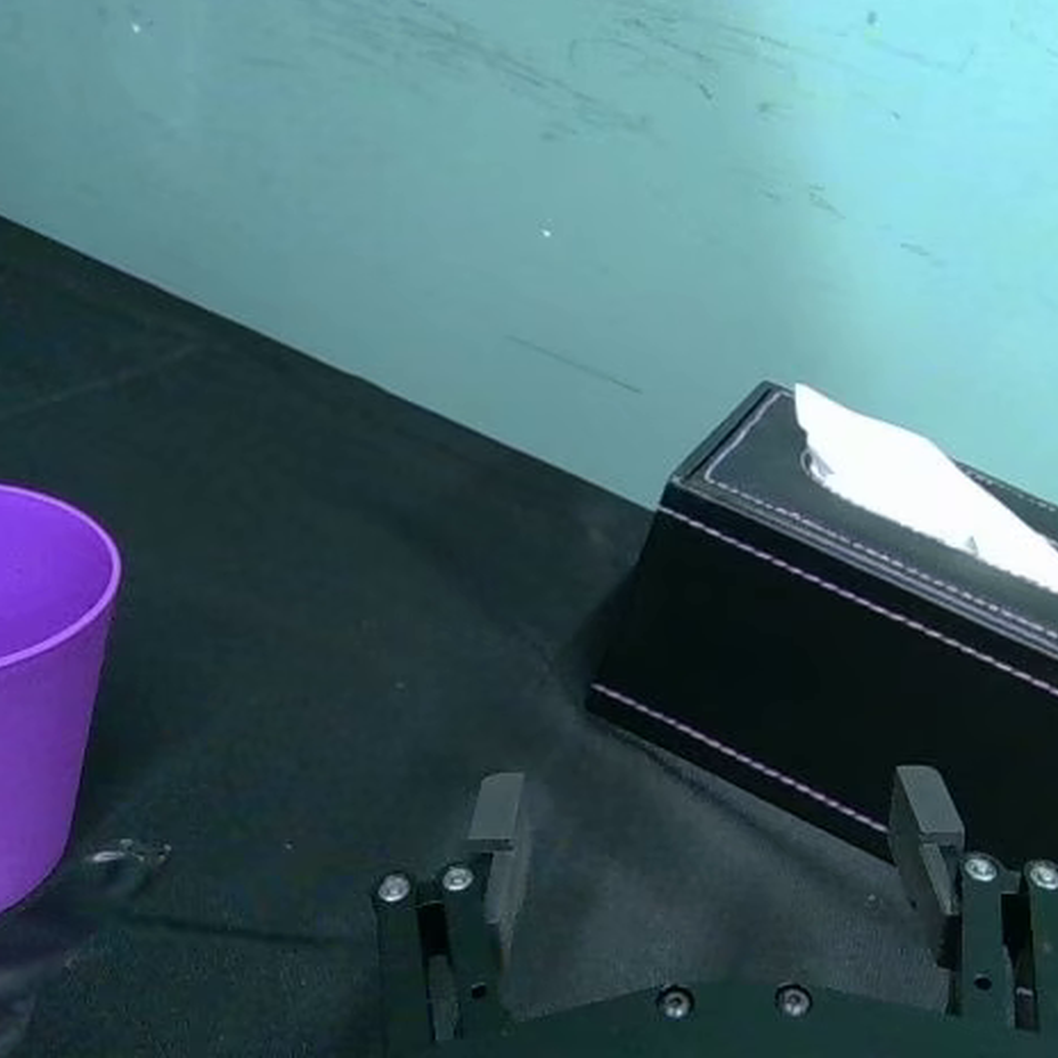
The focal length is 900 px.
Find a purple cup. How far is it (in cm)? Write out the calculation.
Position in the image: (14, 566)
Endpoints: (18, 489), (18, 901)
Apparent size = 901 - 489 = 412 px
True size: about 9.2 cm
Depth = focal length * true size / apparent size = 900 * 9.2 / 412 = 20.1 cm
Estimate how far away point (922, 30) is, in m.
0.553
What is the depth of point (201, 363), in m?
0.436
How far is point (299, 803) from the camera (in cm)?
24.5
